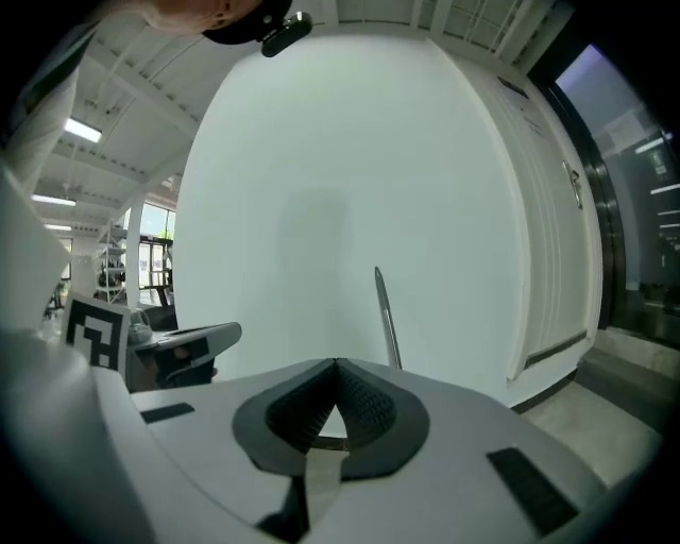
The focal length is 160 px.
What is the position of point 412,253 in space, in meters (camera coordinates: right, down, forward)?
(0.207, -0.058, 0.432)

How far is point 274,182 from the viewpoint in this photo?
469mm

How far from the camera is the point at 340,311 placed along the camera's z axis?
457 millimetres

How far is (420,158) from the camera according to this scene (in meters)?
0.419

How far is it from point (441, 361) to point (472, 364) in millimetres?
136

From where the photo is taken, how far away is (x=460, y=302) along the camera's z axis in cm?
42.0

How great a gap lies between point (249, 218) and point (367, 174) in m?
0.406

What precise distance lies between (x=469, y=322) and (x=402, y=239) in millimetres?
344

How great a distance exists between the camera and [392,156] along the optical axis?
42.9 cm

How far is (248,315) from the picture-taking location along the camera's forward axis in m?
0.488

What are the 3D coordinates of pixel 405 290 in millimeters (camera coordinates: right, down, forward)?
(186, 48, 438)

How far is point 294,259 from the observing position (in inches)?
18.38

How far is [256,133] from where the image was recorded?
0.475m

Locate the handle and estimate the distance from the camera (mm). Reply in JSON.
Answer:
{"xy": [387, 318], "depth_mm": 439}

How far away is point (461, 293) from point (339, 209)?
1.473 ft
